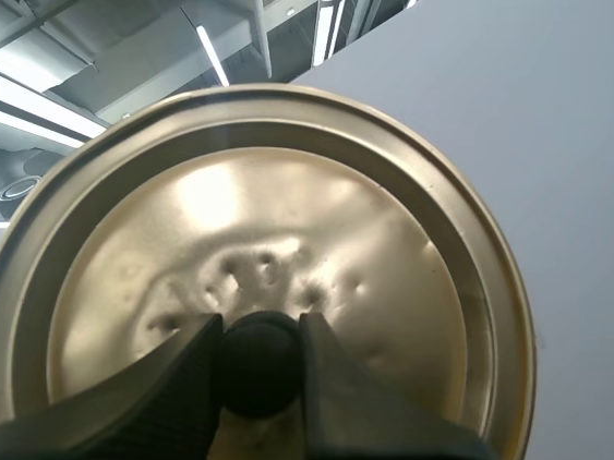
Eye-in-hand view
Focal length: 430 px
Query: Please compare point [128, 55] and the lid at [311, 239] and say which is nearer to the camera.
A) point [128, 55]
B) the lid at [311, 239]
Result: B
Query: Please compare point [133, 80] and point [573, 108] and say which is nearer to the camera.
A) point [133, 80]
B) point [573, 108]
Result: B
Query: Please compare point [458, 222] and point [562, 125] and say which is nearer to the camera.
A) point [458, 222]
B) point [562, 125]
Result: A
